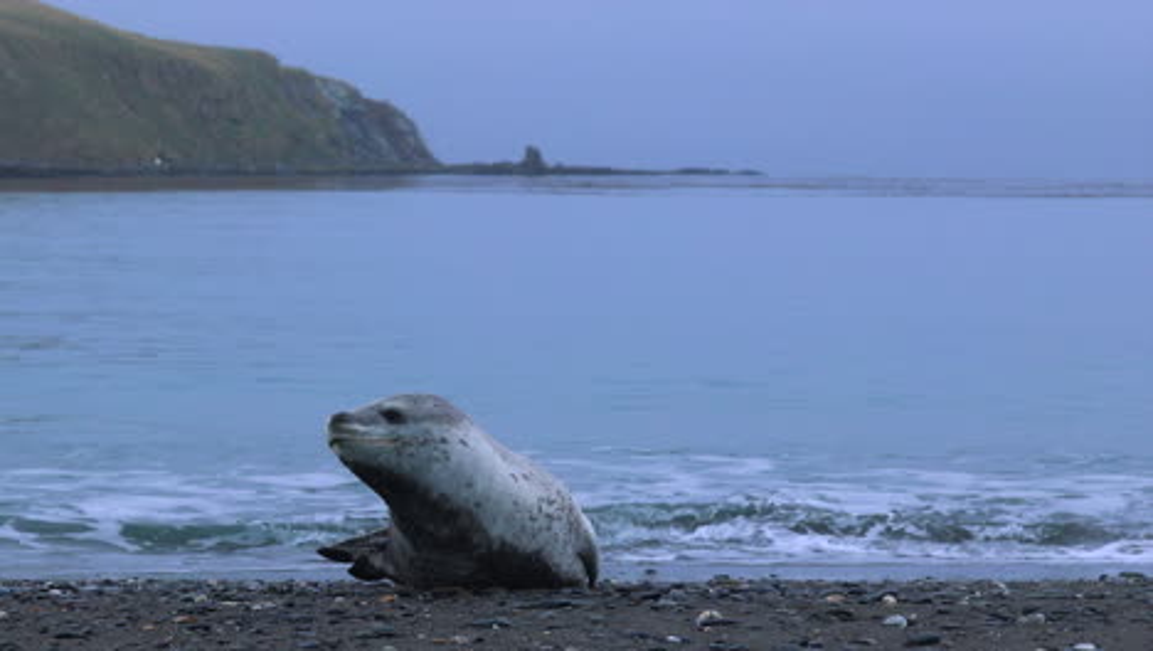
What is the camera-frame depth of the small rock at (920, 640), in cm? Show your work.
Opposite edges: (905, 642), (941, 638)
Actual span parallel to the image plane ~ 16.4 cm
Apparent span = sqrt((941 - 905)**2 + (642 - 638)**2) = 36 px
Focal length ~ 3520 px
Depth = focal length * actual span / apparent span = 3520 * 16.4 / 36 = 1603.6 cm
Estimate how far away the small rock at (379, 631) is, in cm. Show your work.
Opposite edges: (358, 635), (397, 633)
Actual span parallel to the image plane ~ 17.8 cm
Apparent span = sqrt((397 - 358)**2 + (635 - 633)**2) = 39 px
Depth = focal length * actual span / apparent span = 3520 * 17.8 / 39 = 1606.6 cm
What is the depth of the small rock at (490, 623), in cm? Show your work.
Opposite edges: (470, 626), (510, 622)
Actual span parallel to the image plane ~ 19.5 cm
Apparent span = sqrt((510 - 470)**2 + (626 - 622)**2) = 40 px
Depth = focal length * actual span / apparent span = 3520 * 19.5 / 40 = 1716.0 cm
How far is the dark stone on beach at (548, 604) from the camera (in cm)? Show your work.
Opposite edges: (518, 605), (579, 604)
Actual span parallel to the image plane ~ 31.6 cm
Apparent span = sqrt((579 - 518)**2 + (605 - 604)**2) = 61 px
Depth = focal length * actual span / apparent span = 3520 * 31.6 / 61 = 1823.5 cm
